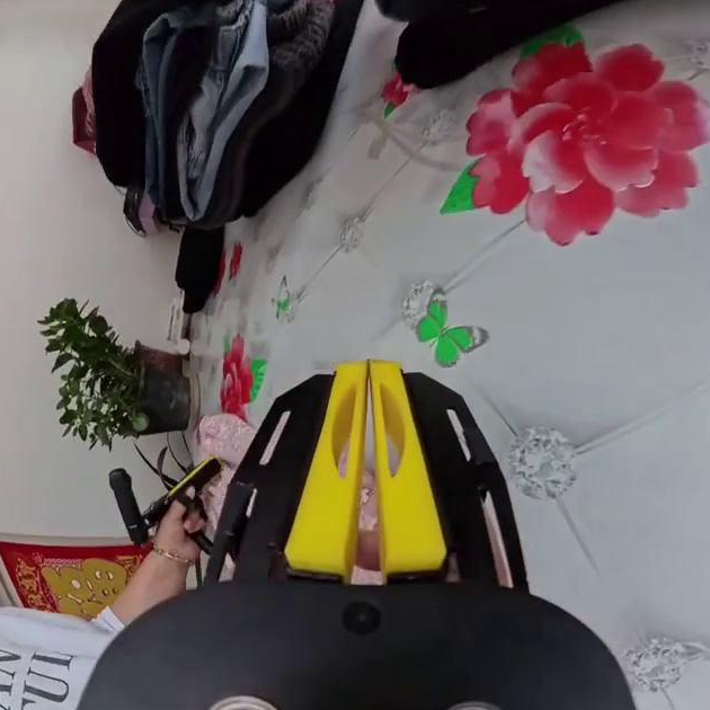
> From this vantage point, how far off is the spot at pixel (560,302) in centimeters? Reply in plain English.
Close to 16.3 cm.
> Checking: how far is the spot at pixel (274,281) from my camera right now in centimeters? Reply in plain English.
49.0 cm from the camera.
> Please compute the straight-line distance between the spot at pixel (361,343) and the spot at pixel (560,302). Measure in centimeters. Reply in plain English.
Approximately 18.4 cm.
